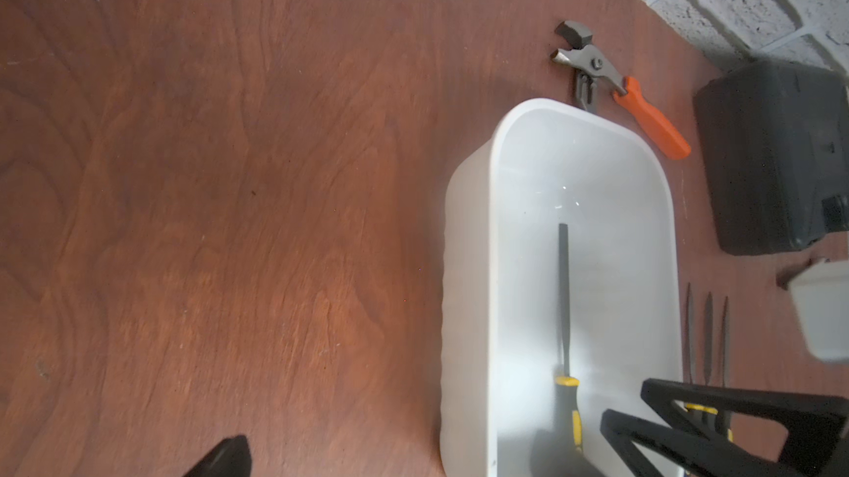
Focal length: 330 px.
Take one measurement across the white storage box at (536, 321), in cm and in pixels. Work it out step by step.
True size ≈ 16.4 cm
Opposite edges: (443, 320), (679, 324)
Size in pixels = sqrt((679 - 443)^2 + (324 - 320)^2) = 236 px
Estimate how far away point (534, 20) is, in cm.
30.0
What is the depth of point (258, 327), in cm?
18.3
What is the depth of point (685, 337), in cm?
35.9
